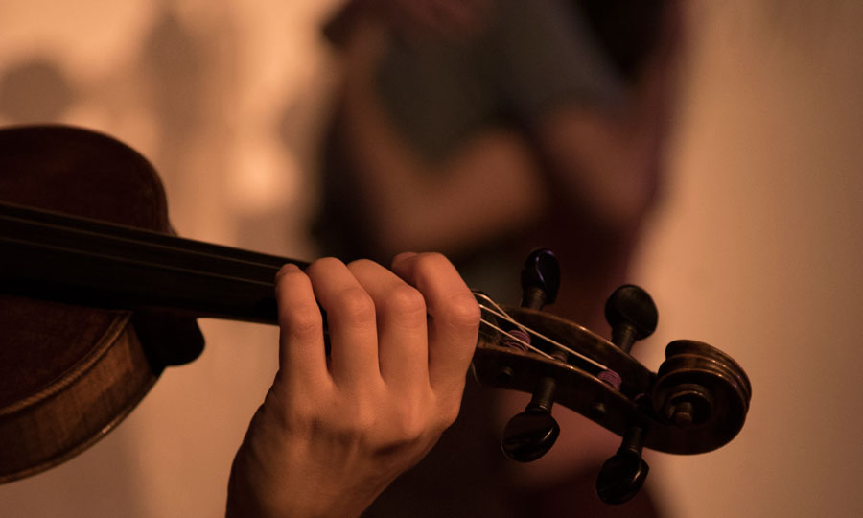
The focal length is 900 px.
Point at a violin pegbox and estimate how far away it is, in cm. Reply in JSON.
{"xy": [605, 380], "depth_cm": 34.0}
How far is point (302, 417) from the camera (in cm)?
32.5
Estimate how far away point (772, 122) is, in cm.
43.6
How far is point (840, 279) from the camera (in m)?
0.413
